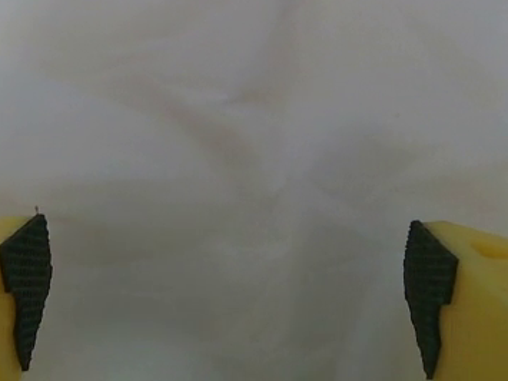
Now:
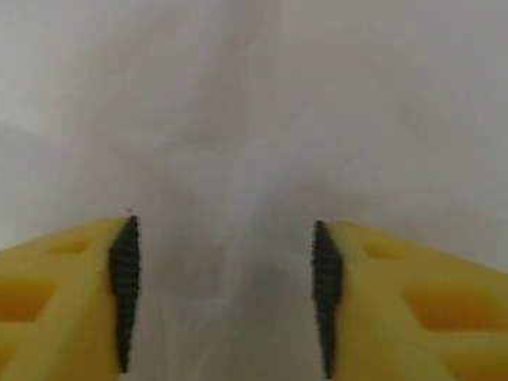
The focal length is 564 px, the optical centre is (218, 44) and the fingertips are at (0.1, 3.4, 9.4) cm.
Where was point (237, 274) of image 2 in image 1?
[293, 223]
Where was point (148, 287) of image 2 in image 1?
[194, 238]
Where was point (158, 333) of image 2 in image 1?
[210, 281]
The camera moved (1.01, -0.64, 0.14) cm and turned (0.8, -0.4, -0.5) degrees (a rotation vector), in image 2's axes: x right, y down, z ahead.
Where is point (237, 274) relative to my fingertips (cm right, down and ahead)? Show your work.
In image 1: (293, 223)
Lens distortion: small
Corrected for the turn = (293, 223) rotated by (-0.8, 0.4, 0.5) degrees = (296, 233)
Shift in x = 296 - 237 = 59 px
Pixels from centre = 296 - 218 = 78 px
Depth = (focal length · move right - pixels from centre · move ahead) / shift = (564 · 1.01 - 78 · 0.14) / 59 = (569.64 - 10.92) / 59 = 558.72 / 59 = 9.5 cm
Right of the camera = (x - centre x) · depth / focal length = (237 - 218) · 9.5 / 564 = 0.3 cm
Down from the camera = (y - centre y) · depth / focal length = (274 - 44) · 9.5 / 564 = 3.9 cm
Offset = (right, down, depth) - fingertips = (0.3, 3.9, 9.5) - (0.1, 3.4, 9.4) = (0.2, 0.5, 0.1) cm
If I closed now, would that point be between the fingertips? yes
